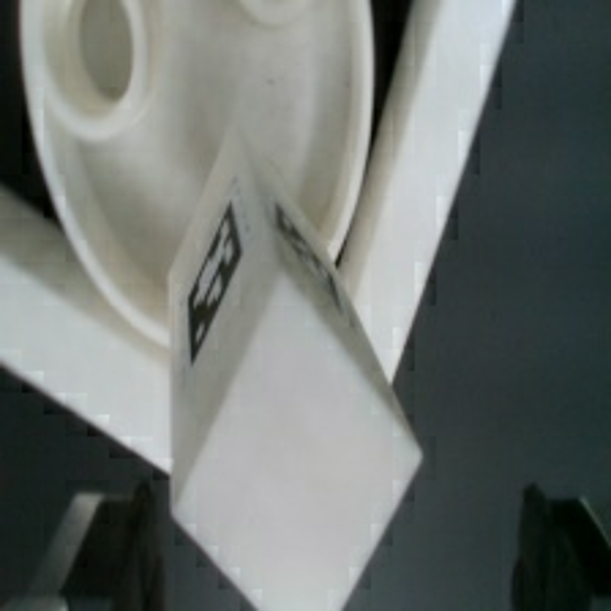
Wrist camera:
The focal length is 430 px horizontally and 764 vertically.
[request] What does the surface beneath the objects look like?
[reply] It is a plain, dark grey surface.
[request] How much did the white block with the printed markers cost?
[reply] The photo can't tell us what the block cost.
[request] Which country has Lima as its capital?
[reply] Lima is the capital of Peru.
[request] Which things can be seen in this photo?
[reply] There is a round white piece with raised rings, a white block with black-and-white square markers, white bars, and dark gripper fingers at the lower edges.
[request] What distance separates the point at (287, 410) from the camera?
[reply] 7.9 cm
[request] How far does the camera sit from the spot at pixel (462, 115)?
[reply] 13.6 cm
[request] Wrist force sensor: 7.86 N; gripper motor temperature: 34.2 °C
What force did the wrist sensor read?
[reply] The wrist sensor read 7.86 N.
